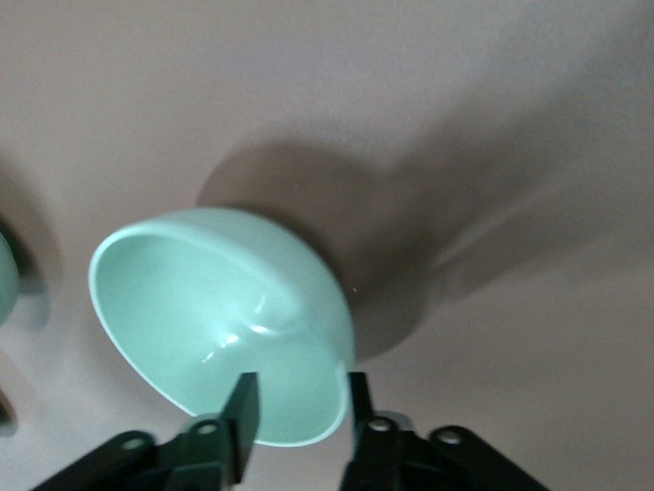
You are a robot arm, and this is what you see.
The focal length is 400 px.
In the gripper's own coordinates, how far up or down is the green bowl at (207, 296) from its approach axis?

Move the gripper 2.2cm up.

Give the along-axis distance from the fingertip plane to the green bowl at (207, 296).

Something like 7.4cm.

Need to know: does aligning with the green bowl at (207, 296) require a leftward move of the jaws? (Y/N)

Y

